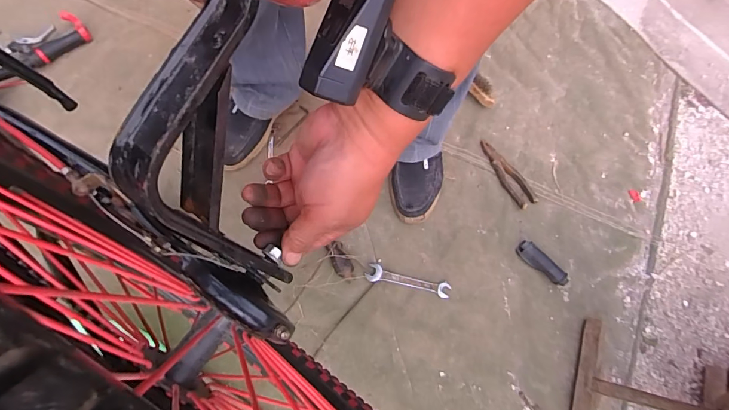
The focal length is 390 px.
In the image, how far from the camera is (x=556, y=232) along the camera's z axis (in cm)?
75.4

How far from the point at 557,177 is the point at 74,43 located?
1.105 metres

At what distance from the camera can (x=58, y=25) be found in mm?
899

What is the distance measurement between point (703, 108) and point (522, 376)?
2.531 feet

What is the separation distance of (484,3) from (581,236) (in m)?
0.678

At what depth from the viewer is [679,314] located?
703 mm

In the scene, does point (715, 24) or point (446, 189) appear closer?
point (446, 189)

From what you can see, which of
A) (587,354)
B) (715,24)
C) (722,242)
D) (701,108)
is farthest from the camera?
(715,24)

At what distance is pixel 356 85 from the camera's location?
0.237 metres

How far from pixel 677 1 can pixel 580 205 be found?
70.4 centimetres

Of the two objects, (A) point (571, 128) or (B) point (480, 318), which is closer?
(B) point (480, 318)

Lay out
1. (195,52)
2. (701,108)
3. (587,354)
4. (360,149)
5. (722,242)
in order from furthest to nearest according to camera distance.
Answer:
(701,108) > (722,242) > (587,354) > (360,149) > (195,52)

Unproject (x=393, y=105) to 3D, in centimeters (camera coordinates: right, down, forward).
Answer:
(1.9, -6.4, 25.1)

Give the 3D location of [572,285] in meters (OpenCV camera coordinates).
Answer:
(0.382, 0.148, 0.713)

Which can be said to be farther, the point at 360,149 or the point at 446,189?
the point at 446,189

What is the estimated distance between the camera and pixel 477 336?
0.679m

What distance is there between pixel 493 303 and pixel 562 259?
6.25 inches

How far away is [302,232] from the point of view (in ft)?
0.940

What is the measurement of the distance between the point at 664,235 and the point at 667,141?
233 mm

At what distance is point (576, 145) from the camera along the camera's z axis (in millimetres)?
838

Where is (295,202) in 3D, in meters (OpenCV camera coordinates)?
(-0.059, -0.002, 0.331)

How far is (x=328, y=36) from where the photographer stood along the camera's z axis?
222mm

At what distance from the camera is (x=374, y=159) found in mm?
269
